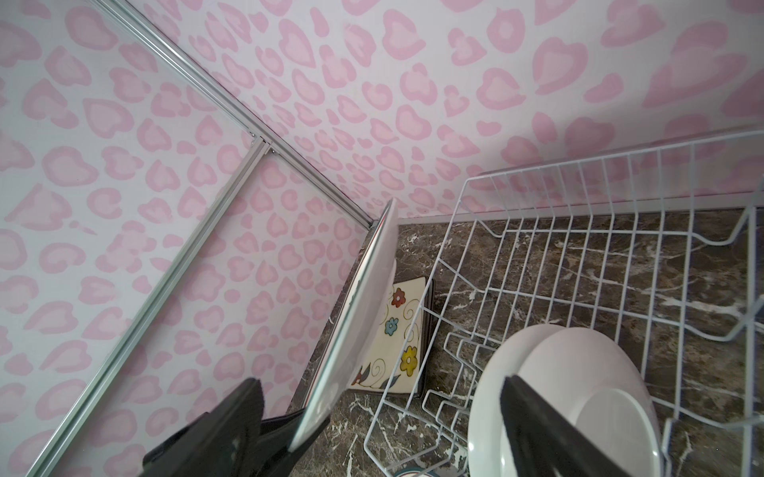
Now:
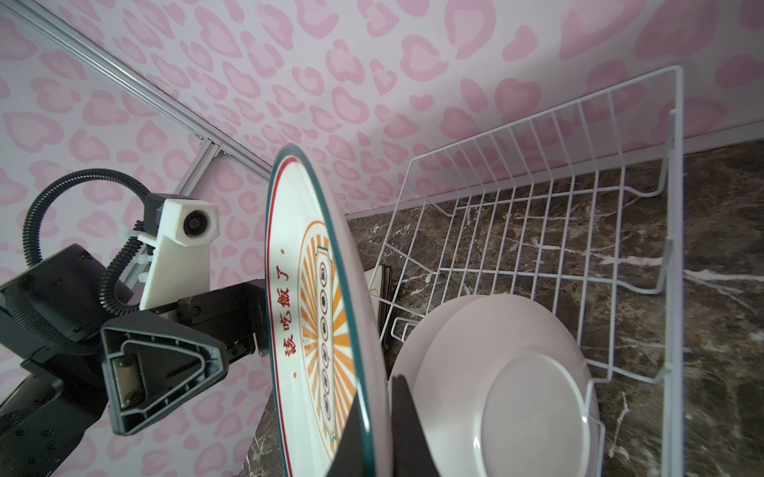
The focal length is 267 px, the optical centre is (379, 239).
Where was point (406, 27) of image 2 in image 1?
[492, 60]
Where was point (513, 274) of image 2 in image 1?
[570, 304]
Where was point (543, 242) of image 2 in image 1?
[603, 276]
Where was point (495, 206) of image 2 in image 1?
[549, 234]
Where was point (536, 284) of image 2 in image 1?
[595, 317]
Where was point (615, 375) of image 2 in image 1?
[681, 415]
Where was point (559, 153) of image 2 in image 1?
[622, 190]
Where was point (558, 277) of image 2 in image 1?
[619, 312]
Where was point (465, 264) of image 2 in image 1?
[516, 287]
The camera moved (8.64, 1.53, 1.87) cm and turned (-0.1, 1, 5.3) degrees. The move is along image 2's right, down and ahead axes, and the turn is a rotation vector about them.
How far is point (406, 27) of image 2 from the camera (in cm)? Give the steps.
Match in image 1: (492, 60)
Lens distortion: small, but non-square pixels can throw off triangulation
Estimated depth ≈ 32.9 cm
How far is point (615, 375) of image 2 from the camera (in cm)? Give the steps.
Match in image 1: (681, 415)
Lens distortion: small, but non-square pixels can throw off triangulation
Estimated depth ≈ 26.5 cm
